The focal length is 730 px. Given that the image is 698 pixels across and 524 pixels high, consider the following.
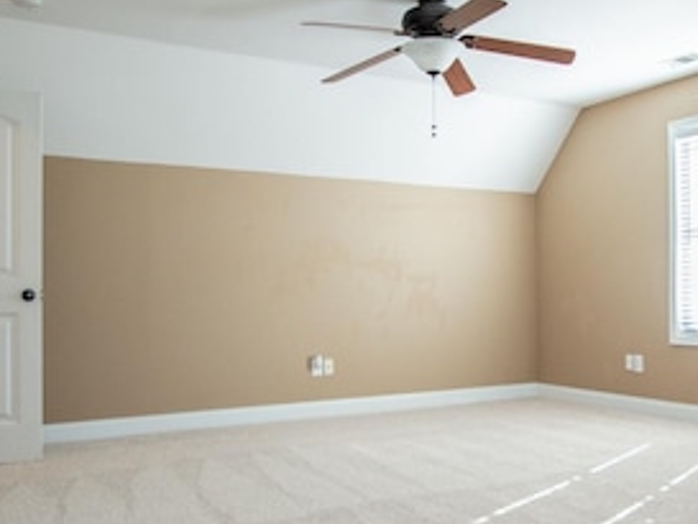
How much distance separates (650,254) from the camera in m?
5.43

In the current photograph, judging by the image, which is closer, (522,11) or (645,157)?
(522,11)

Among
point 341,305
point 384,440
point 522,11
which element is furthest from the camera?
point 341,305

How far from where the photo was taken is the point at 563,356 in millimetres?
6365

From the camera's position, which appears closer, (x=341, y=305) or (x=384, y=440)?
(x=384, y=440)

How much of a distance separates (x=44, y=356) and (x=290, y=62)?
2.57m

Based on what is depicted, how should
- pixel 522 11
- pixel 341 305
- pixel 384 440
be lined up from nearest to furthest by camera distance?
pixel 522 11
pixel 384 440
pixel 341 305

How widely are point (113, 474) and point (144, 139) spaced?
232 cm

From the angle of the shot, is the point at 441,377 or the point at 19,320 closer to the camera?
the point at 19,320

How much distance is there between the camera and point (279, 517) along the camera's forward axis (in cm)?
319

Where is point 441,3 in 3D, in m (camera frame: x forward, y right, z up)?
(3.79, 0.50, 1.33)

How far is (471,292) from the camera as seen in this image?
21.3 ft

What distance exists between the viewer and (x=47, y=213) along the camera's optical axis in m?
5.22

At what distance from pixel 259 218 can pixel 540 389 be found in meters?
3.04

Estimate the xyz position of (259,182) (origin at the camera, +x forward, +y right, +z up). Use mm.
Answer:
(5752, -645, 597)

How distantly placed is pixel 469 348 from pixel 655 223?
2.00 m

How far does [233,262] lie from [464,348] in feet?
7.17

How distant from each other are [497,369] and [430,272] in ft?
3.71

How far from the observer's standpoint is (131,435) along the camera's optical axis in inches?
206

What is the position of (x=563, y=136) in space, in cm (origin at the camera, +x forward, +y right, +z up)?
(632, 194, 111)

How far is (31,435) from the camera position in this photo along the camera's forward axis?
4532 millimetres

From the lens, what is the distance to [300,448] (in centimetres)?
462

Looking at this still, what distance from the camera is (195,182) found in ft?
18.2
